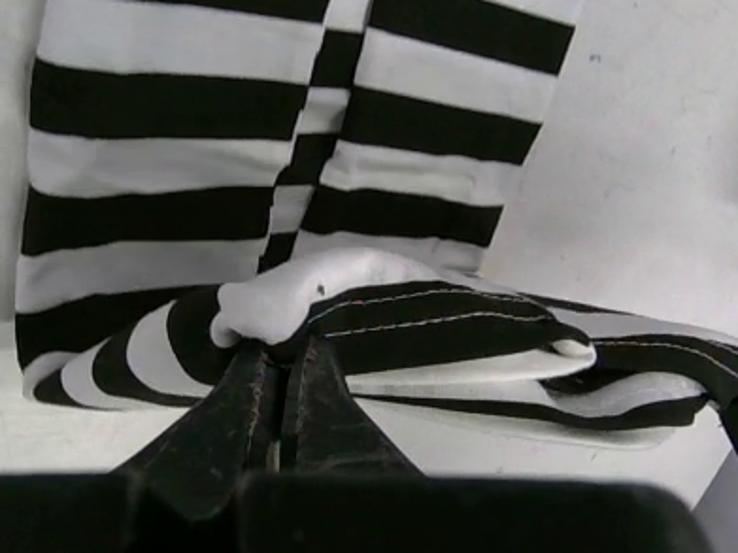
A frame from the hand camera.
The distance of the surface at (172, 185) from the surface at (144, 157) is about 1.4 cm.
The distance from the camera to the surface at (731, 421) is 23.9 cm.
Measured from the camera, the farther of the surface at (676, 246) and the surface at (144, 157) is the surface at (676, 246).
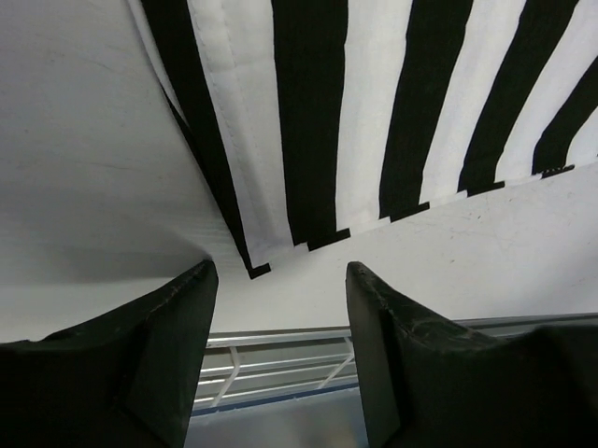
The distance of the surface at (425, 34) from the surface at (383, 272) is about 12.7 cm.
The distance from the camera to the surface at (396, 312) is 9.0 cm.
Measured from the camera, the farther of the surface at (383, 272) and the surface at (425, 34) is the surface at (383, 272).
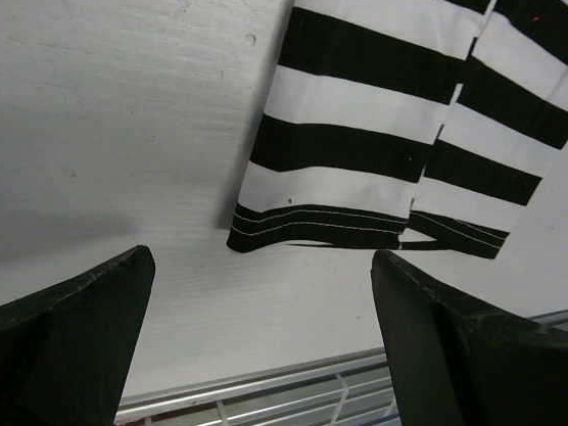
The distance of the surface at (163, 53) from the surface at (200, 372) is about 17.3 cm.
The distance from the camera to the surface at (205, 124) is 14.9 cm.
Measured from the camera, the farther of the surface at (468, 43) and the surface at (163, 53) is the surface at (468, 43).
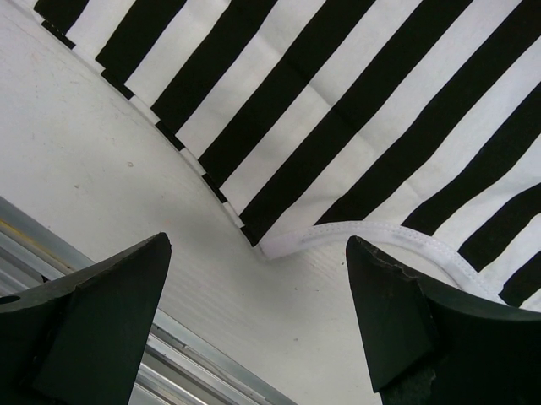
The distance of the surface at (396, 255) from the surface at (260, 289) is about 8.9 cm.
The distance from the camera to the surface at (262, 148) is 19.1 cm.
